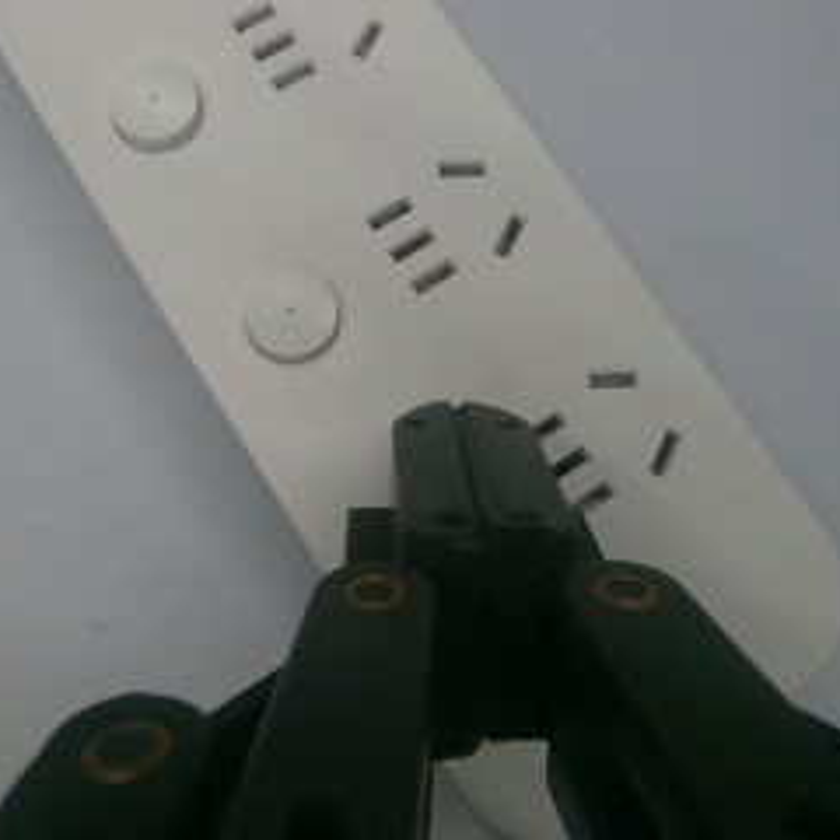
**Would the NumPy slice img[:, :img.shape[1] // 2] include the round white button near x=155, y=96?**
Yes

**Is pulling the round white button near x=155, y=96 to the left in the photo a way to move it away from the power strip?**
Yes

